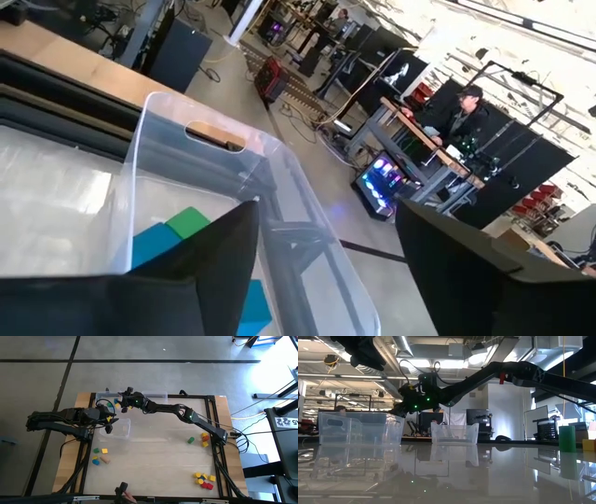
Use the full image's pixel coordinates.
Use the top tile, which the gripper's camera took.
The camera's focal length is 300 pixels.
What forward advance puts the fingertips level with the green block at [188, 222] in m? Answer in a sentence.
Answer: The green block at [188, 222] lies ahead of the gripper tips, along the gripper axis, by 0.087 meters.
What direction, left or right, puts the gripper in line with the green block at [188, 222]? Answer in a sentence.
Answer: The lateral correction needed for the green block at [188, 222] is to the left.
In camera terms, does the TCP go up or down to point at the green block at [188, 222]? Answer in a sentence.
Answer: For pointing at the green block at [188, 222], the required shift in the wrist image is down.
